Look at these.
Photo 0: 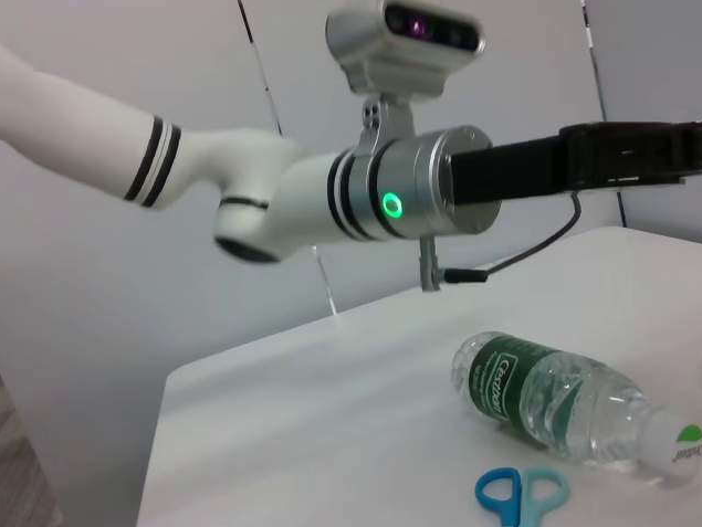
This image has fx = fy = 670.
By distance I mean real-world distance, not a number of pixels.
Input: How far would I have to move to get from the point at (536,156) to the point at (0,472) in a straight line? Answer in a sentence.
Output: The point at (536,156) and the point at (0,472) are 261.5cm apart.
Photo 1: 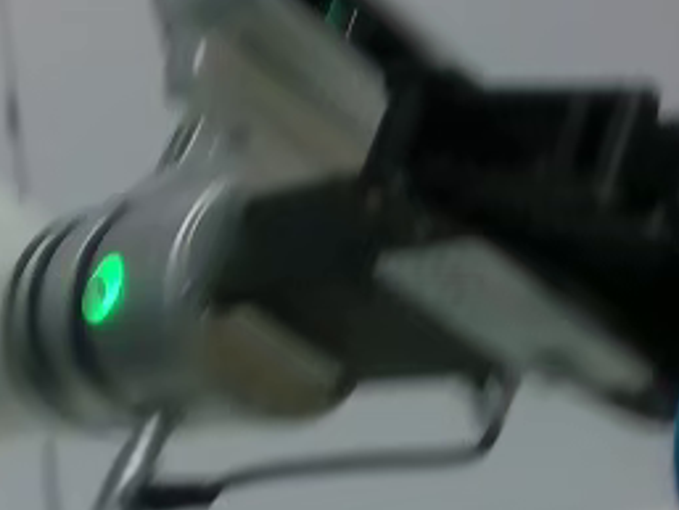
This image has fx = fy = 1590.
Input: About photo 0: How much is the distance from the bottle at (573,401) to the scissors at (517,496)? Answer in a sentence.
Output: The distance separating the bottle at (573,401) and the scissors at (517,496) is roughly 6.3cm.
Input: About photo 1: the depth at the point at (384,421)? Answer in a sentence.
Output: As far as I can tell, the point at (384,421) is 89.4cm from the camera.
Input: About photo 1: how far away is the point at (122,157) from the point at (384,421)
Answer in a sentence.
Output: Measured point to point, the point at (384,421) and the point at (122,157) are 20.8cm apart.
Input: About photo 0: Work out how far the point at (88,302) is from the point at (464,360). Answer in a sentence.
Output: From the point at (88,302) to the point at (464,360) it is 49.6cm.
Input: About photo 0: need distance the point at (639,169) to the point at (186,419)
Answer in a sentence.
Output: The distance of the point at (639,169) from the point at (186,419) is about 48.6cm.
